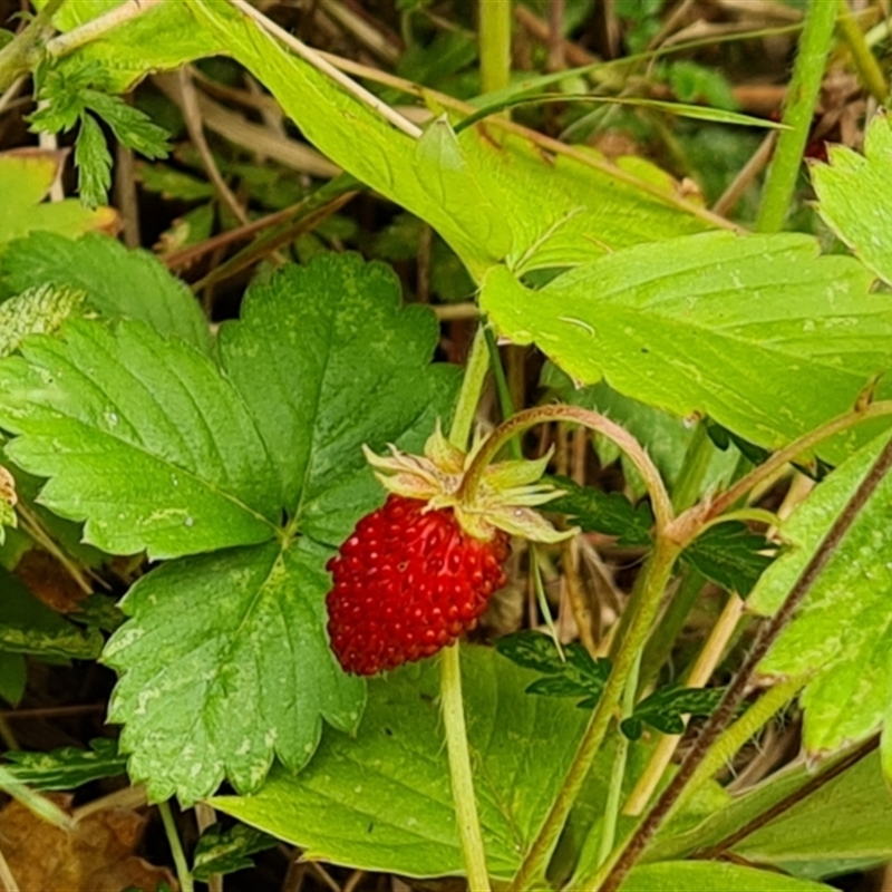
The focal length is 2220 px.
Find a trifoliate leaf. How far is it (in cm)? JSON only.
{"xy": [263, 598], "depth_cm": 15.7}
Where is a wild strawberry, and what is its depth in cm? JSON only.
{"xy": [428, 553], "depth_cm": 14.0}
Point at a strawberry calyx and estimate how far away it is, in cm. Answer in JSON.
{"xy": [480, 502], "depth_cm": 14.1}
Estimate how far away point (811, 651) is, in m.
0.133
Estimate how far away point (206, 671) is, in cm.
15.3
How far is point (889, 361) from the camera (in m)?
0.148
